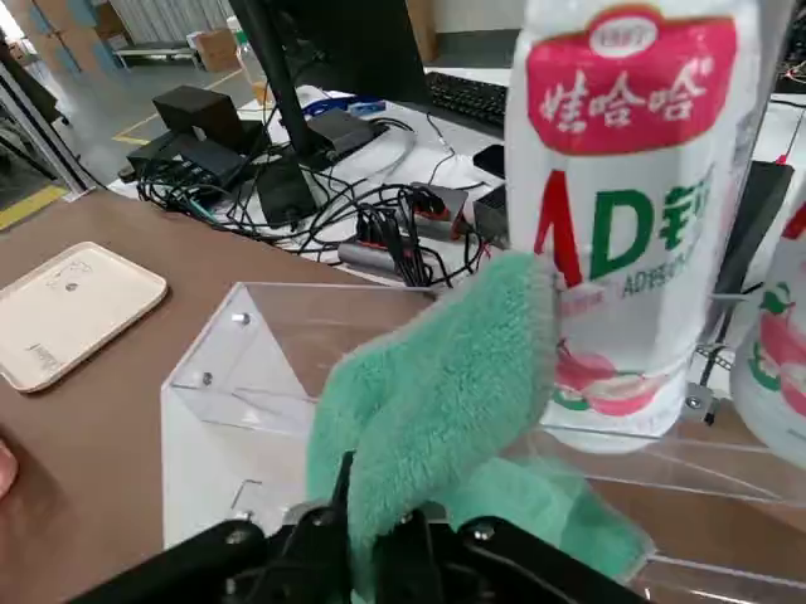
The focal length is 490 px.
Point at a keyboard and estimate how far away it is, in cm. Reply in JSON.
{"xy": [480, 101], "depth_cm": 92.2}
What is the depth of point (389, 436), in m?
0.114
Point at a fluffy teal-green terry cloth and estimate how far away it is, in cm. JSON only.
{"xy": [426, 403], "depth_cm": 11.5}
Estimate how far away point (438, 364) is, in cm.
12.0
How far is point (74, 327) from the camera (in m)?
0.667
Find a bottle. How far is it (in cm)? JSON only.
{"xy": [631, 101], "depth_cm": 10.4}
